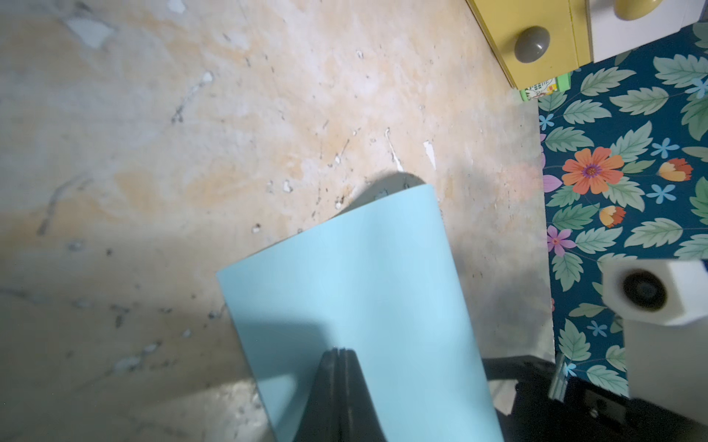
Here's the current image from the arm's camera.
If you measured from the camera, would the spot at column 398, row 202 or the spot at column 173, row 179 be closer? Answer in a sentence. When the spot at column 398, row 202 and the spot at column 173, row 179 are compared by distance to the camera, the closer is the spot at column 173, row 179.
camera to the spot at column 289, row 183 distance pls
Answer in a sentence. The spot at column 289, row 183 has a depth from the camera of 3.6 in.
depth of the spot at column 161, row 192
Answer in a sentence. The depth of the spot at column 161, row 192 is 2.6 in.
